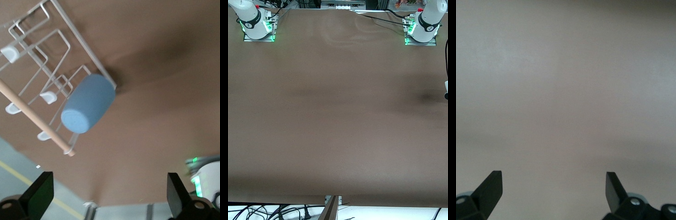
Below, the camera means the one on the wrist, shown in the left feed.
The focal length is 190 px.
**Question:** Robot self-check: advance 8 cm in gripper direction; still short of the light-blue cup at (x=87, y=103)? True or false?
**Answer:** True

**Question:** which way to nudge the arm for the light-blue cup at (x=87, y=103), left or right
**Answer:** For alignment with the light-blue cup at (x=87, y=103), the direction of travel is left.

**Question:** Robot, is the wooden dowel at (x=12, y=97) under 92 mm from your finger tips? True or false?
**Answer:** False

